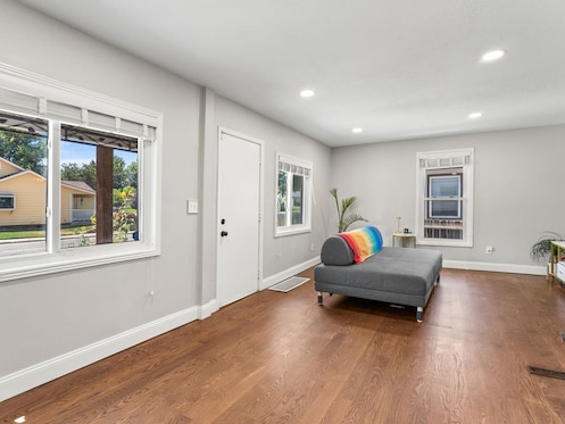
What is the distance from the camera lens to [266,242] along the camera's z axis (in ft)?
14.6

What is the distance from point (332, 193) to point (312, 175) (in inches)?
29.9

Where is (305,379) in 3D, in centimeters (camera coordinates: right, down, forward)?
(16, 115, 212)

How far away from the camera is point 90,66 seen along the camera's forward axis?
7.57 ft

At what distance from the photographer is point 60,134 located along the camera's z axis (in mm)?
2233

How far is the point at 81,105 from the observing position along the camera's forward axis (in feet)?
7.39

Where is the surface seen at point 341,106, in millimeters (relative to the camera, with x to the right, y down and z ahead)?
(762, -1367, 3991)

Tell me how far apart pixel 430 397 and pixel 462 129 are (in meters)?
4.64

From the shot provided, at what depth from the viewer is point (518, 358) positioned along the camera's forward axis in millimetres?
2384

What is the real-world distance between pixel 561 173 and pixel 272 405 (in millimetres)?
5775

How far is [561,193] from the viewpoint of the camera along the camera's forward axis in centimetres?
498

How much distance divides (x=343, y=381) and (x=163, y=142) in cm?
247

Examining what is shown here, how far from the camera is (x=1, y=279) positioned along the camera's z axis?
185 cm

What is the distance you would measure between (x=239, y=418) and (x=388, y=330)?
176 centimetres

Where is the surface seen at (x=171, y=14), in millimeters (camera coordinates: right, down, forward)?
(-746, -1322, 2058)

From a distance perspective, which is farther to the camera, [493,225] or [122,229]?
[493,225]

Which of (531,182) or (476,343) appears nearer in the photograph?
(476,343)

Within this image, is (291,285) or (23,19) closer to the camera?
(23,19)

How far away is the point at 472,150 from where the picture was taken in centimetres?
550

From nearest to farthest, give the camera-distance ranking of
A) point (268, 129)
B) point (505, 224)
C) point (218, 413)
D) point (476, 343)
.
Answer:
point (218, 413)
point (476, 343)
point (268, 129)
point (505, 224)

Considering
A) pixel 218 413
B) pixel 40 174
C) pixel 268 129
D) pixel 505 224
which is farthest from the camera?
pixel 505 224

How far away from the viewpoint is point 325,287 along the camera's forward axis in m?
3.61

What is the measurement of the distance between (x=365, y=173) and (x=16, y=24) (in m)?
5.62
